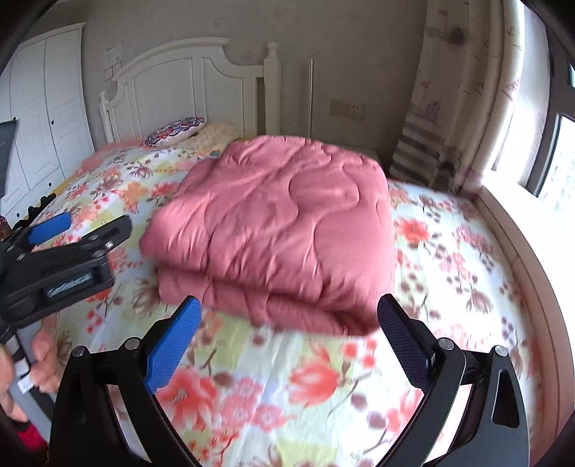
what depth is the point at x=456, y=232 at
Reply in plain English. 34.7 centimeters from the camera.
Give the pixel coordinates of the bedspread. x=449, y=251
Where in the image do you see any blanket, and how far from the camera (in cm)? x=280, y=215, 19.4 centimeters
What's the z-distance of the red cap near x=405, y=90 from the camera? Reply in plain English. I'd need a view that shows the red cap, and this one doesn't.
